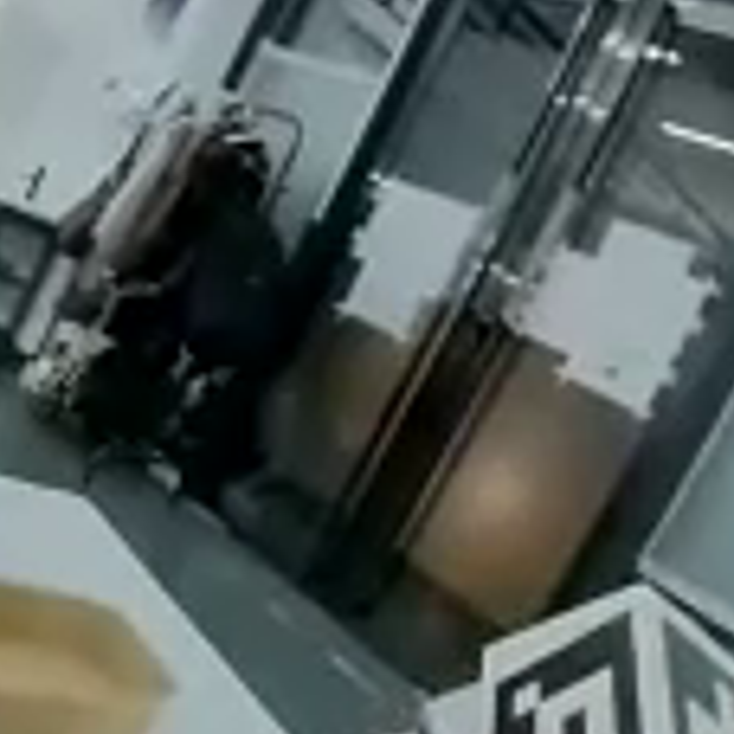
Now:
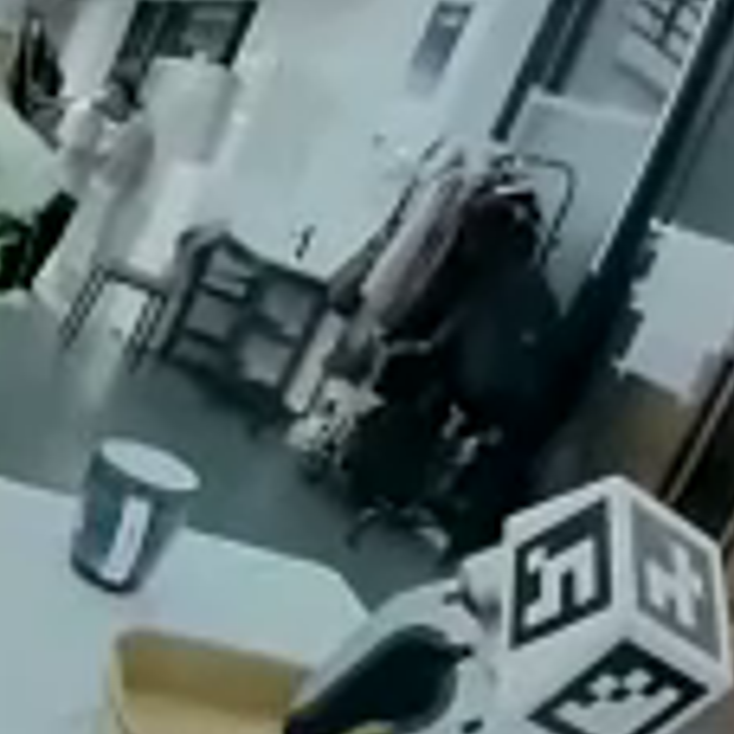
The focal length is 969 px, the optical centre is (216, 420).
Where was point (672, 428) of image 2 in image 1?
[389, 369]
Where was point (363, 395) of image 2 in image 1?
[94, 337]
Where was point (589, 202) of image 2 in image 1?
[314, 153]
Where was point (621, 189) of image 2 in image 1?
[345, 142]
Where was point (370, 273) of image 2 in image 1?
[101, 216]
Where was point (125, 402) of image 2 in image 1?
out of view
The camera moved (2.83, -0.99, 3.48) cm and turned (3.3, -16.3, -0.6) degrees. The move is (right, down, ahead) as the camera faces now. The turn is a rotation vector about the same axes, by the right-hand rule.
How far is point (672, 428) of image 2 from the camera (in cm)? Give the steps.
Same point in image 1: (389, 369)
Lens distortion: too large to triangulate
Estimated depth ≈ 310.8 cm
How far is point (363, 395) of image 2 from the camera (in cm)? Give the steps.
Same point in image 1: (94, 337)
Lens distortion: small
Corrected for the turn = (94, 337) rotated by (-3.3, 16.3, 0.6) degrees = (372, 393)
Shift in x = 372 - 363 = 9 px, too small to triangulate
Estimated depth ≈ 379.4 cm
